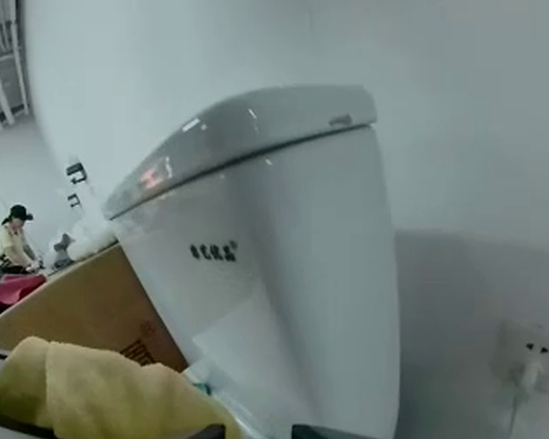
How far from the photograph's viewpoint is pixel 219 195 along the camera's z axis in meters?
0.126

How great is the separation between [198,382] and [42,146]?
12.708ft

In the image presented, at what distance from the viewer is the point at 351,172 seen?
14.9 cm

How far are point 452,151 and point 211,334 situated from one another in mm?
288

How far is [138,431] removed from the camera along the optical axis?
84 mm

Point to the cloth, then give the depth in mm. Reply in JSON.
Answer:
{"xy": [105, 403], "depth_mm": 84}

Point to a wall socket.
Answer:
(537, 353)

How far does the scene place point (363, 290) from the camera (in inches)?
6.31

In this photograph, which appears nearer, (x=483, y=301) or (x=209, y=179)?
(x=209, y=179)

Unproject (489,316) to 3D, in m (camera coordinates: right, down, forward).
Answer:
(0.246, 0.092, 0.239)

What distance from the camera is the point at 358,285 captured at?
157 mm

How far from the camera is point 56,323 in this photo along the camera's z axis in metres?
0.363

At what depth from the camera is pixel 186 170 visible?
0.133m

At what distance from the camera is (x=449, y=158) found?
240 mm

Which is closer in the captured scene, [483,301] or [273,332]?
[273,332]

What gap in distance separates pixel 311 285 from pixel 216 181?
0.229 ft

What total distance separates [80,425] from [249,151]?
0.144 meters

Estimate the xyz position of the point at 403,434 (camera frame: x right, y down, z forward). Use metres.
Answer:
(0.273, 0.405, 0.378)

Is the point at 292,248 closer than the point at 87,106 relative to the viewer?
Yes
